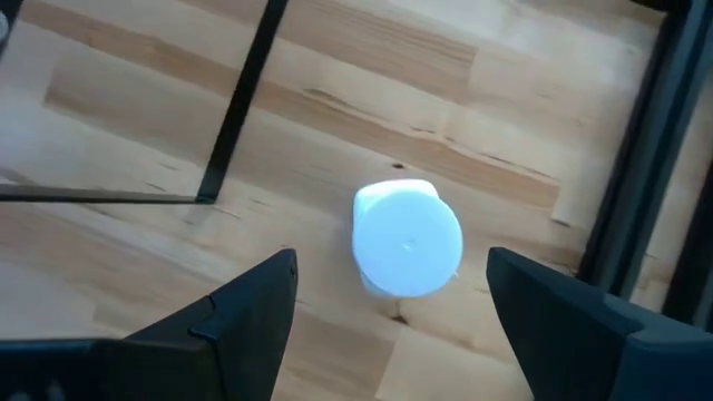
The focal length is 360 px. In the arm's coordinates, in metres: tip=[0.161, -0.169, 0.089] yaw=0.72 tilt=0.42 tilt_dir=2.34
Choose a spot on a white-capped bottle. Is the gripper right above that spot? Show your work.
White-capped bottle: pixel (407, 241)
Where the gripper would land: (395, 258)
Gap right in the picture ≈ 0.004 m
Gap up in the picture ≈ 0.006 m
Picture right, in the arm's axes = (cos(yaw), sin(yaw)) = (cos(0.72), sin(0.72)) = (0.752, 0.659)
Picture up, in the arm's axes = (-sin(yaw), cos(yaw)) = (-0.659, 0.752)
Move = gap right × picture right + gap up × picture up = 0.004 × (0.752, 0.659) + 0.006 × (-0.659, 0.752) = (-0.001, 0.007) m
Target = tip + move = (0.161, -0.169) + (-0.001, 0.007) = (0.160, -0.162) m
Distance to move = √((-0.001)² + 0.007²) = 0.007 m
Lined up (within 0.02 m)? 0.007 < 0.02, so yes
